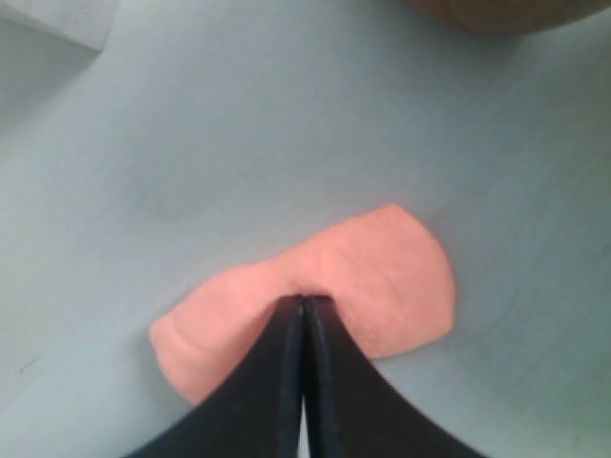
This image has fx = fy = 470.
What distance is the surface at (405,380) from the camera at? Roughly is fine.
11 cm
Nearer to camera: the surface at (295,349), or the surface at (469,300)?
the surface at (295,349)
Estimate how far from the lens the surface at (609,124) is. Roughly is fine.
10 cm
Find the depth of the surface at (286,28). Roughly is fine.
11 cm
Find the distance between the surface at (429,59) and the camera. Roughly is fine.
10 cm
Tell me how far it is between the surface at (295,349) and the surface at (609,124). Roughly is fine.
8 cm
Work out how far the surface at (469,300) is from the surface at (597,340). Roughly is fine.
3 cm
